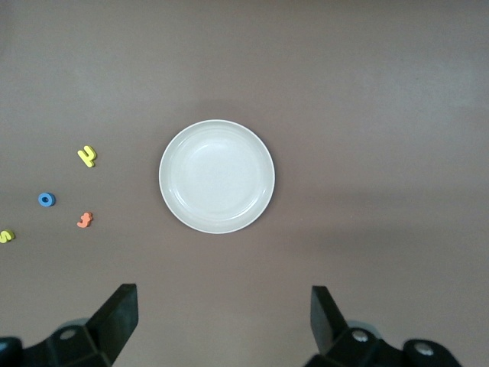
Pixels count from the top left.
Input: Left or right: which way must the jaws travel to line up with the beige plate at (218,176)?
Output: Looks like left.
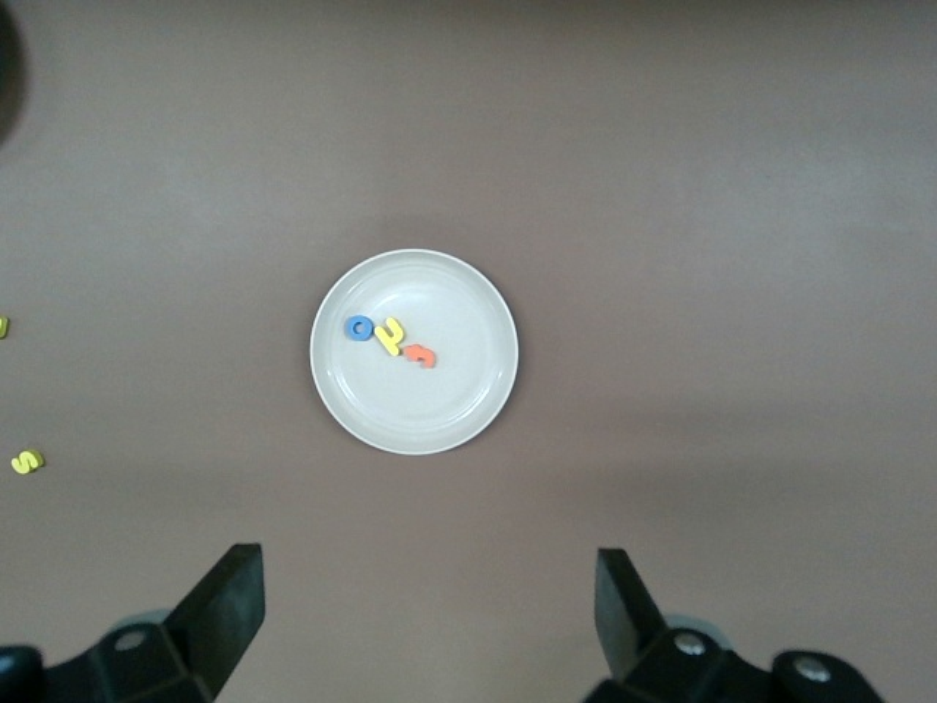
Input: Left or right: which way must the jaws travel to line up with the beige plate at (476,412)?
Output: Looks like right.
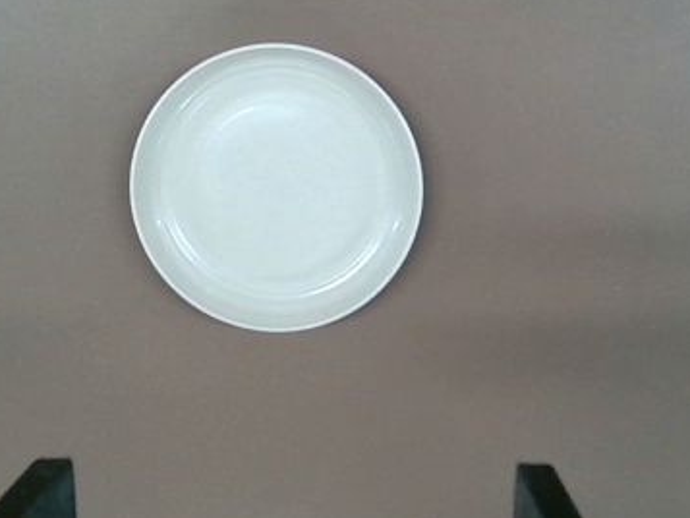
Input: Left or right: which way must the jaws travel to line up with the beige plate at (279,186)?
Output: Looks like left.
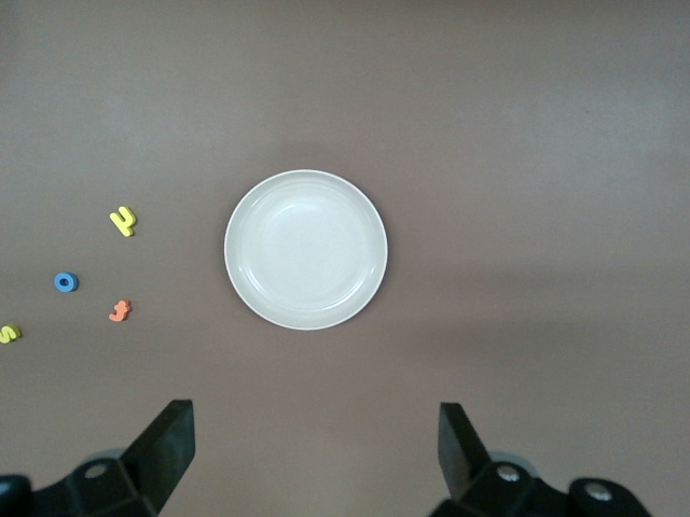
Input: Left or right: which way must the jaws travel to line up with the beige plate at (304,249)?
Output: Looks like left.
